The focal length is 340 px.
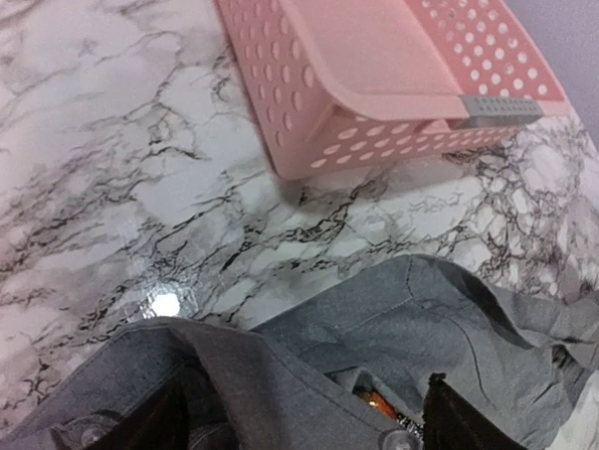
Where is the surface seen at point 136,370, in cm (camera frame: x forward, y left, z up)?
(12.5, 6.9, -6.1)

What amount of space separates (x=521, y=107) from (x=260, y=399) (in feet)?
0.579

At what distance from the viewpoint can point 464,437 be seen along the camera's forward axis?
0.064 metres

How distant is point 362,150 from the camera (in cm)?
16.6

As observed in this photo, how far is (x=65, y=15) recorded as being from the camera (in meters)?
0.169

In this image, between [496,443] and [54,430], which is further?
[54,430]

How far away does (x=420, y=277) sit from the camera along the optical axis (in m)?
0.176

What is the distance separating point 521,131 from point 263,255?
0.945 feet

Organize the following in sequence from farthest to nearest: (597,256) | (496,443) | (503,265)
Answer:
1. (597,256)
2. (503,265)
3. (496,443)

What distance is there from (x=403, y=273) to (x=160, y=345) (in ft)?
0.410

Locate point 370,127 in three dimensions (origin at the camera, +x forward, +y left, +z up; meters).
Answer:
(0.137, -0.029, 0.041)

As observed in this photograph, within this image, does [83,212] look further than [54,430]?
Yes

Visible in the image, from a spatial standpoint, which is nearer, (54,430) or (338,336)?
(54,430)

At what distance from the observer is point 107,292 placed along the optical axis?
5.42 inches

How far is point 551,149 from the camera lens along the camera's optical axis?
30.1 cm

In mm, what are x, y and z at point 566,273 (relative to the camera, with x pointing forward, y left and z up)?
(248, -246, -45)

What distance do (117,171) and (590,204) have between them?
0.462 metres

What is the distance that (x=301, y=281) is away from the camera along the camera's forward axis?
169 mm

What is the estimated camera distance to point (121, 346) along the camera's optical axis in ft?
0.414

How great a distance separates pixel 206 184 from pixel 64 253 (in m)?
0.079

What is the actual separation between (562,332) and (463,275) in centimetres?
10.4

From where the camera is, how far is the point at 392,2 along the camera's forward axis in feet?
0.905

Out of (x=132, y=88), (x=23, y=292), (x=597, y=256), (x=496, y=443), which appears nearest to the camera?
(x=496, y=443)
